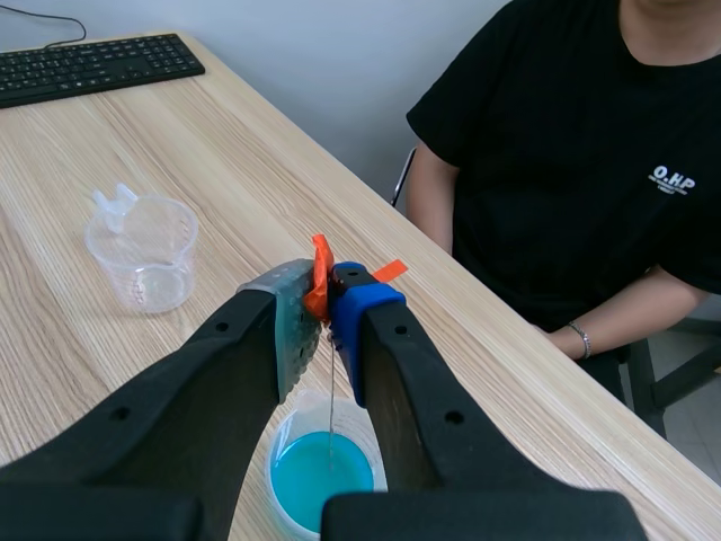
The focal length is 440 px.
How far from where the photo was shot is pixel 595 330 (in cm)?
66.0

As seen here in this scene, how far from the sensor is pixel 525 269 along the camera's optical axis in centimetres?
68.3

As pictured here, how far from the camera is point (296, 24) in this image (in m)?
0.805

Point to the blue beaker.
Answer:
[321, 475]

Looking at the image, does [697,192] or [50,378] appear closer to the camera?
[50,378]

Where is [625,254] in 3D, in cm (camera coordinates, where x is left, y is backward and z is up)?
(-37.6, -63.7, 2.1)

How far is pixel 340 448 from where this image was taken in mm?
361

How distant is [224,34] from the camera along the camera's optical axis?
817 millimetres

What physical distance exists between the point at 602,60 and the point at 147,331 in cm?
60.9

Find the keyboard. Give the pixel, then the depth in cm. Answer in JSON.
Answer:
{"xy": [96, 67], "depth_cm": 66.3}

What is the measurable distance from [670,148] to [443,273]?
0.325 m

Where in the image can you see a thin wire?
(332,395)

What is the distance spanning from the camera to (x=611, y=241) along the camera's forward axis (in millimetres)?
625

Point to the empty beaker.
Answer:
[141, 249]

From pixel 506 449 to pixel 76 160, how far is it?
2.122 ft

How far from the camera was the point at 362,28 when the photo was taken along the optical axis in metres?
0.812

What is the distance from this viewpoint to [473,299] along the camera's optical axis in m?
0.529

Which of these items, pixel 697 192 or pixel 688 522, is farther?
pixel 697 192

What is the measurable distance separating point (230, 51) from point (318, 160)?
37.8 cm

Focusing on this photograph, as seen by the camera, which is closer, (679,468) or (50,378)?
(50,378)

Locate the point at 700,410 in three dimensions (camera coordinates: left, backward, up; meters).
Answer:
(-1.038, -1.356, -0.443)
